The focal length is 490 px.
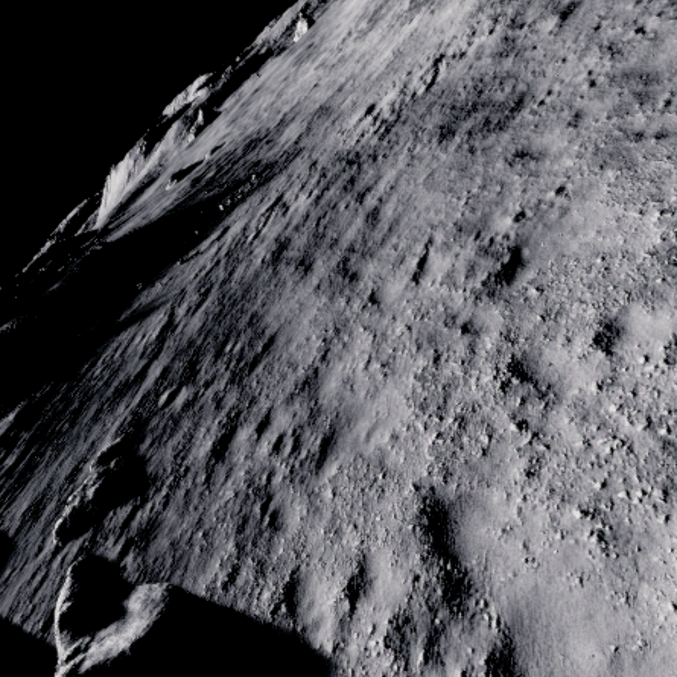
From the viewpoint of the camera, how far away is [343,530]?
20.4ft

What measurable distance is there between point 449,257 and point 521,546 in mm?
5683

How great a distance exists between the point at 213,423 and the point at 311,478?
3683 millimetres

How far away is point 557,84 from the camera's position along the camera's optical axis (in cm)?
1138

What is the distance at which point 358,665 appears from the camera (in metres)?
4.83

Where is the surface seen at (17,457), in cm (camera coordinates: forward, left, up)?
(1595, 1103, -408)

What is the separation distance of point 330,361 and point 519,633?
5791mm

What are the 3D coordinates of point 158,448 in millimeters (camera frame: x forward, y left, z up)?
(10786, 4117, -2520)

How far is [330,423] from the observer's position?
7936 mm

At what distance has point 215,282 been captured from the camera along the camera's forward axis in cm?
1701

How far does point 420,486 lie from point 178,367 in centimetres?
938

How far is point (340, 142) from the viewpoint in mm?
20332

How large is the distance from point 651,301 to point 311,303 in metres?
7.04

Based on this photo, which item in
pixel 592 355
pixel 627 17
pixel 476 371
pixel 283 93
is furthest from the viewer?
pixel 283 93

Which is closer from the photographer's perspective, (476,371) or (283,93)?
(476,371)

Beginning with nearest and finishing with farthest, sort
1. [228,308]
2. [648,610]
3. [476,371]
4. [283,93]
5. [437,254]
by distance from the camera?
[648,610]
[476,371]
[437,254]
[228,308]
[283,93]

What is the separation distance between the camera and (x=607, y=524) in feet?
14.5

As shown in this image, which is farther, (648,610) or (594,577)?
(594,577)

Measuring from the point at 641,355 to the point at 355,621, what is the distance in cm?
429

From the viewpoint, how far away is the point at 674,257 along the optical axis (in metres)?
6.03

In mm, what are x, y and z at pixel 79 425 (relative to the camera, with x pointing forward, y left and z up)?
(14987, 8258, -2782)

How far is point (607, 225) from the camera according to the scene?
23.6 ft
